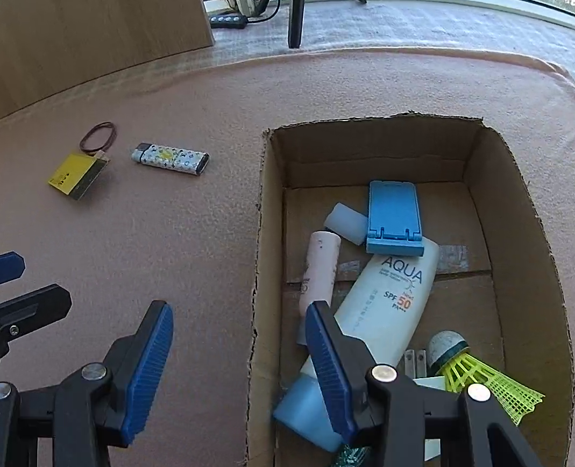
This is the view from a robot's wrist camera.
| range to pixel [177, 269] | 0.240 m |
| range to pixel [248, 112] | 0.318 m |
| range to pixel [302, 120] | 0.303 m |
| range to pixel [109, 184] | 0.293 m |
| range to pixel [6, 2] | 0.267 m |
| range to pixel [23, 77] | 0.377 m |
